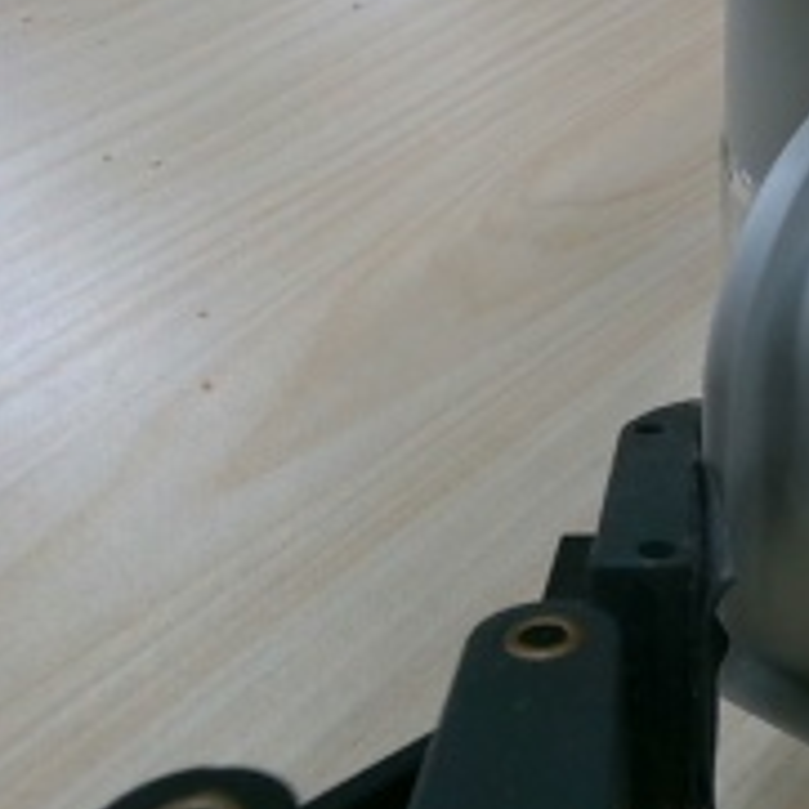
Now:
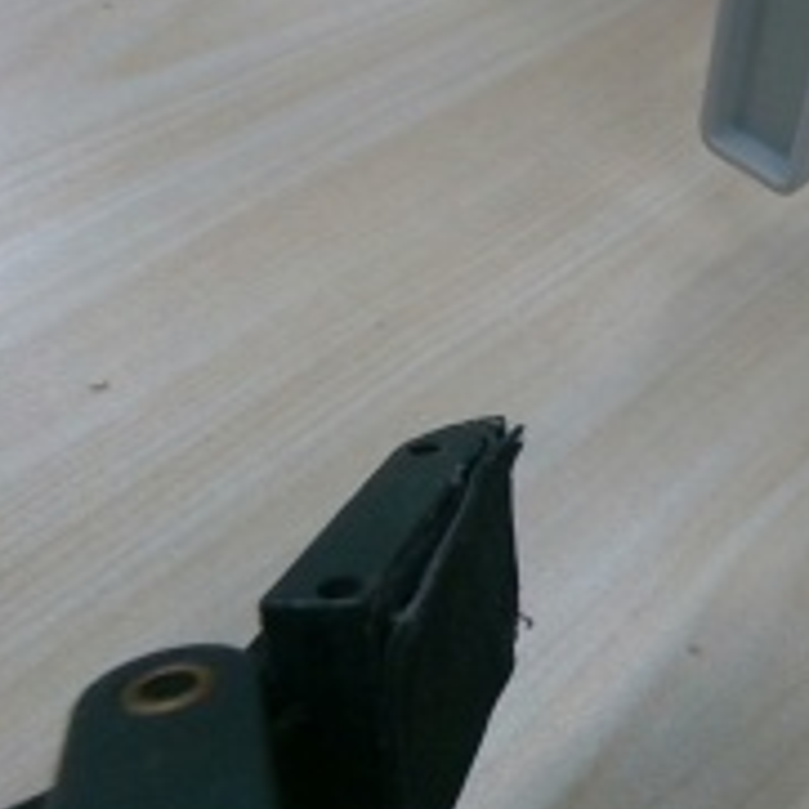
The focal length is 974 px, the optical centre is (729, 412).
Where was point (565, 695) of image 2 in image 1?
out of view
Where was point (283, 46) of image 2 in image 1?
[405, 423]
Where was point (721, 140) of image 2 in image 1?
out of view
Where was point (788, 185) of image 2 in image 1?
out of view
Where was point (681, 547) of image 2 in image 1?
out of view
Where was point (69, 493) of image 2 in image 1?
out of view
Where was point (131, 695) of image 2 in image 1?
on the gripper
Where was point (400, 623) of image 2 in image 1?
on the gripper
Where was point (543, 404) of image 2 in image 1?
out of view
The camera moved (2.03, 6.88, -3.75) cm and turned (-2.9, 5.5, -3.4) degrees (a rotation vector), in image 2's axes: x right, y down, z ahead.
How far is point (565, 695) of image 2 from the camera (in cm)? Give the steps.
Same point in image 1: out of view, so can't triangulate
Depth ≈ 13.6 cm
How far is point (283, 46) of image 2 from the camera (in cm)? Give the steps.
Same point in image 1: (405, 423)
Lens distortion: small
Without the rotation = (405, 423) rotated by (2.9, -5.5, 3.4) degrees = (298, 350)
Shift in y = 350 - 46 = 304 px
Pixels from centre = 350 - 412 = -62 px
Depth = (focal length × move down - pixels from centre × move ahead) / shift = (974 × 6.88 - (-62) × (-3.75)) / 304 = (6701.12 - 232.5) / 304 = 6468.62 / 304 = 21.3 cm
